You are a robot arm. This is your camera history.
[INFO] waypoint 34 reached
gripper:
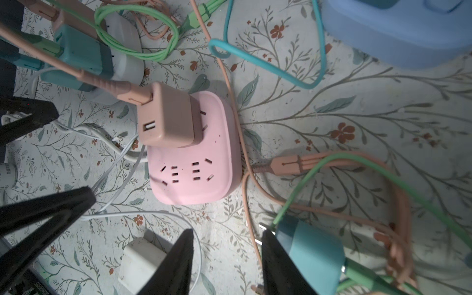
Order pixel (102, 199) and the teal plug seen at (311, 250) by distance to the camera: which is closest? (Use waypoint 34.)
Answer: Closer: the teal plug seen at (311, 250)
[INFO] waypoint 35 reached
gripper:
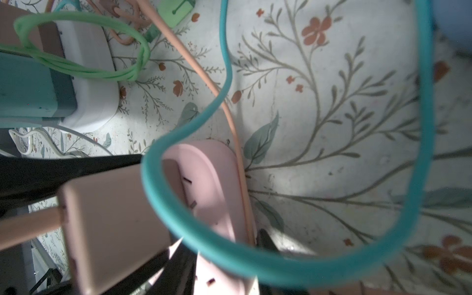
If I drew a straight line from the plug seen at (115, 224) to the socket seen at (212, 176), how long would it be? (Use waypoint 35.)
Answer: Approximately 45 mm.
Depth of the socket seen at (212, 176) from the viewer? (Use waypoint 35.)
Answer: Close to 89 mm.
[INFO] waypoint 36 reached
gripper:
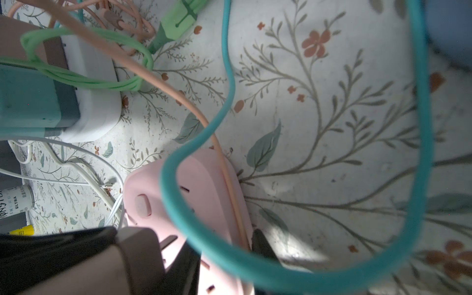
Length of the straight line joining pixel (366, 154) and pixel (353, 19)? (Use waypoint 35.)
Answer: It comes to 57 mm.
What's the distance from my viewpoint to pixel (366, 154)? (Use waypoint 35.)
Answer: I'd say 77 mm.
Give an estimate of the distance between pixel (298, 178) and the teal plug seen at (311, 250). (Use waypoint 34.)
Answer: Best guess: 51 mm.
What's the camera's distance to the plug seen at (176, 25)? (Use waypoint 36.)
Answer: Its depth is about 114 mm.
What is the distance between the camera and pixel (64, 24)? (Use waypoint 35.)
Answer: Estimated at 150 mm.
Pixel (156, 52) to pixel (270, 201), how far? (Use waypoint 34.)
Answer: roughly 210 mm
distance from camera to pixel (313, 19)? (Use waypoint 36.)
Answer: I'd say 84 mm.
